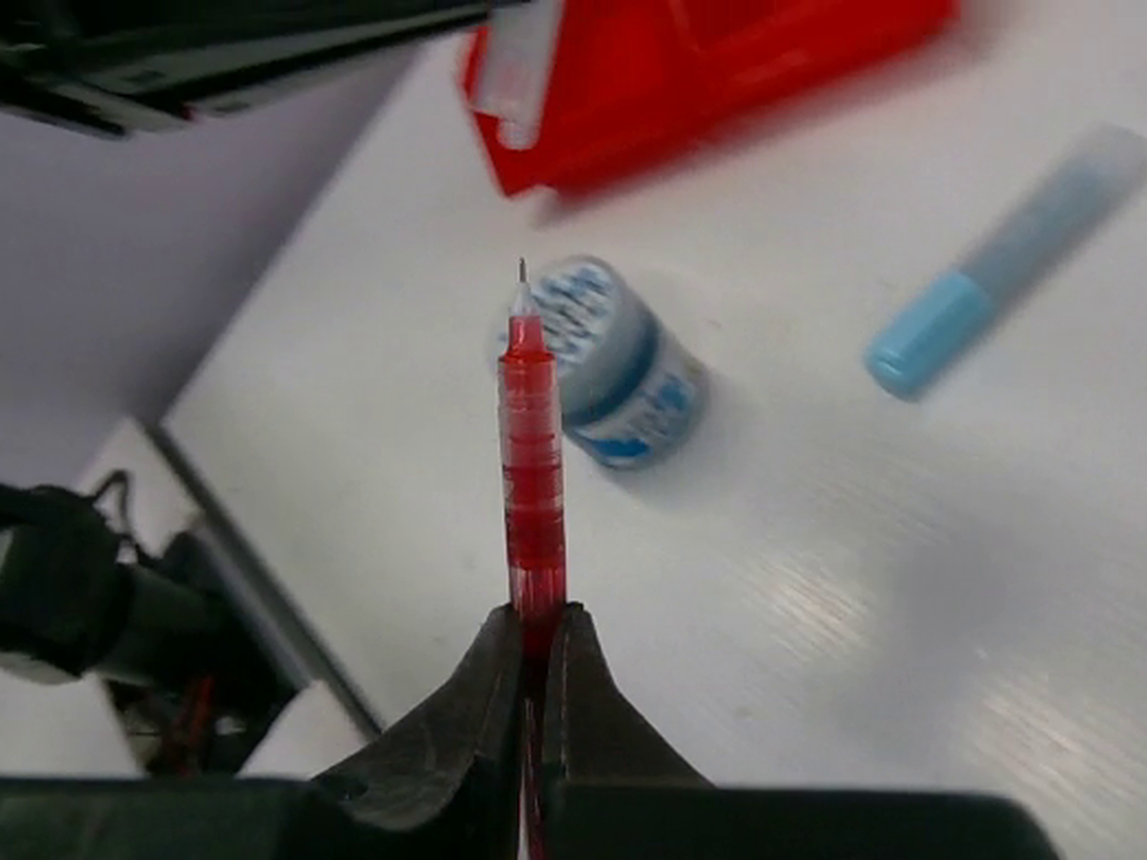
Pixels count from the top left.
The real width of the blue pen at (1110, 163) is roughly 2.3 cm.
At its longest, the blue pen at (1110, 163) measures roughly 12.7 cm.
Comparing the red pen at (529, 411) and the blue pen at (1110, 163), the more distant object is the blue pen.
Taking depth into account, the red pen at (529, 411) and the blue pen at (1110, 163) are 28.8 cm apart.
